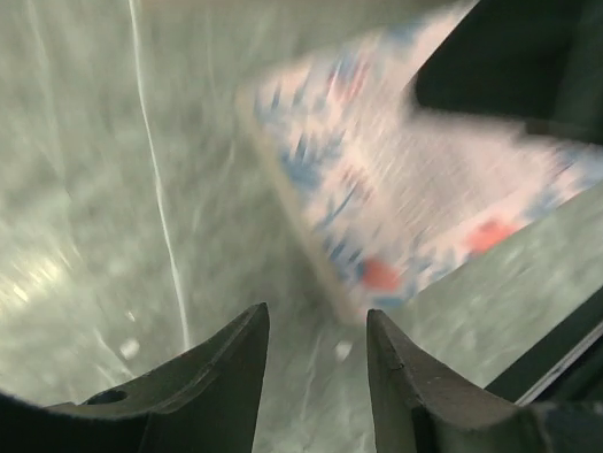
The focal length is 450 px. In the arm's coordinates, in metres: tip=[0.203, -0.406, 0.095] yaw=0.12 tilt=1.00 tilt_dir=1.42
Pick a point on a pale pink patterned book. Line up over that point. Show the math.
Pale pink patterned book: at (395, 193)
Spot straight below the gripper: (257, 309)
Gap right in the picture ≈ 0.064 m
Gap up in the picture ≈ 0.060 m
Picture right, in the arm's axes = (cos(yaw), sin(yaw)) = (cos(0.12), sin(0.12)) = (0.993, 0.120)
Picture up, in the arm's axes = (-sin(yaw), cos(yaw)) = (-0.120, 0.993)
Move = gap right × picture right + gap up × picture up = 0.064 × (0.993, 0.120) + 0.060 × (-0.120, 0.993) = (0.056, 0.067) m
Goal = tip + move = (0.203, -0.406) + (0.056, 0.067) = (0.259, -0.339) m
Length of the move = √(0.056² + 0.067²) = 0.087 m
Lined up before the move (within 0.02 m)? 0.087 ≥ 0.02, so no
